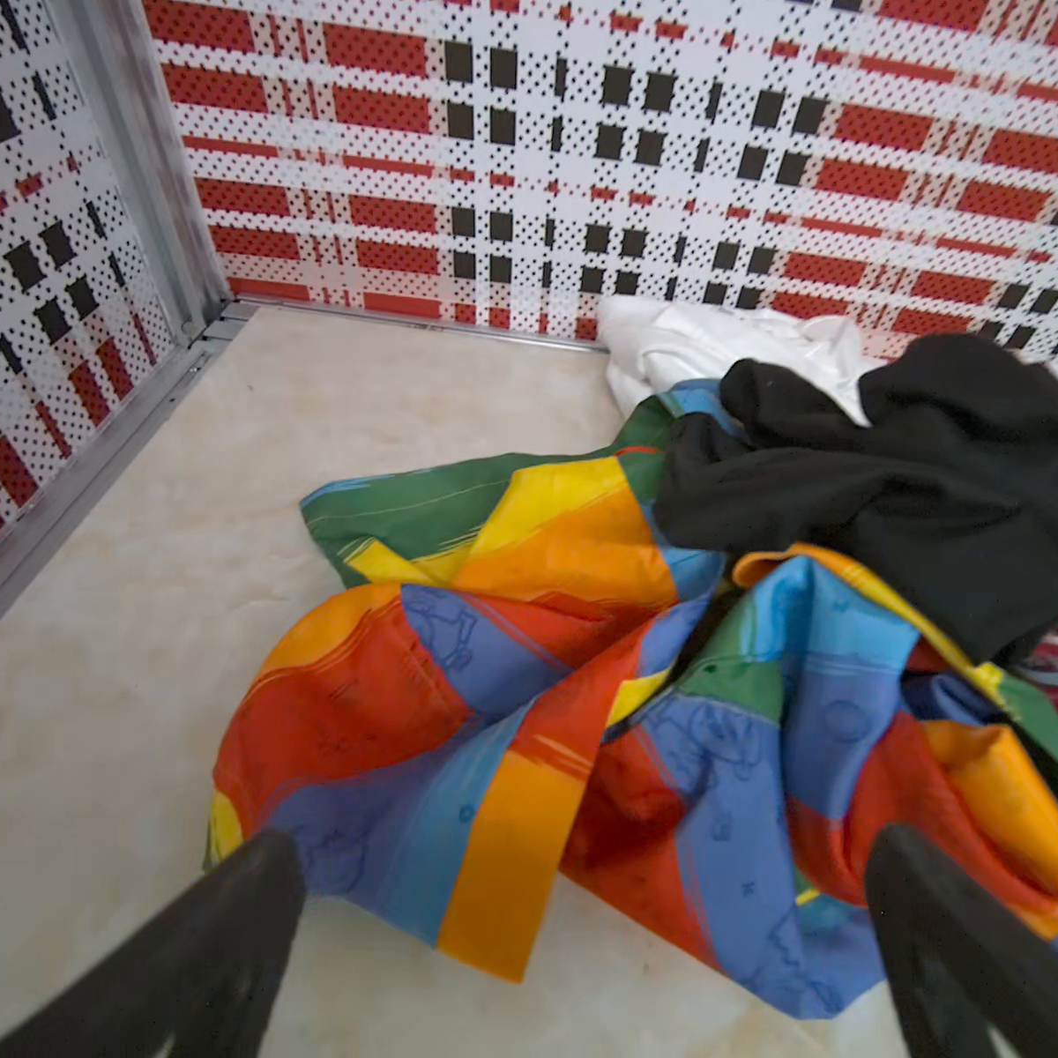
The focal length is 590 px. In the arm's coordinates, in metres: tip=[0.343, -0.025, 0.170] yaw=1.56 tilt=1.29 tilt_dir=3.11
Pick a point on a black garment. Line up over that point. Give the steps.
Black garment: at (1015, 519)
Going straight down, the gripper lands at: (533, 1048)
Offset right in the picture ≈ 0.141 m
Offset up in the picture ≈ 0.104 m
Picture right, in the arm's axes = (cos(yaw), sin(yaw)) = (cos(1.56), sin(1.56)) = (0.011, 1.000)
Picture up, in the arm's axes = (-sin(yaw), cos(yaw)) = (-1.000, 0.011)
Move = offset right × picture right + offset up × picture up = 0.141 × (0.011, 1.000) + 0.104 × (-1.000, 0.011) = (-0.102, 0.142) m
New position = tip + move = (0.343, -0.025) + (-0.102, 0.142) = (0.241, 0.117) m
Distance to move = √((-0.102)² + 0.142²) = 0.175 m
Lined up already (within 0.02 m)? 0.175 ≥ 0.02, so no
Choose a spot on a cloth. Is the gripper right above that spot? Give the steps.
Cloth: at (668, 343)
Going straight down, the gripper lands at: (533, 1048)
Offset right in the picture ≈ 0.069 m
Offset up in the picture ≈ 0.328 m
Picture right, in the arm's axes = (cos(yaw), sin(yaw)) = (cos(1.56), sin(1.56)) = (0.011, 1.000)
Picture up, in the arm's axes = (-sin(yaw), cos(yaw)) = (-1.000, 0.011)
Move = offset right × picture right + offset up × picture up = 0.069 × (0.011, 1.000) + 0.328 × (-1.000, 0.011) = (-0.327, 0.073) m
New position = tip + move = (0.343, -0.025) + (-0.327, 0.073) = (0.016, 0.048) m
Distance to move = √((-0.327)² + 0.073²) = 0.335 m
Lined up (within 0.02 m)? 0.335 ≥ 0.02, so no
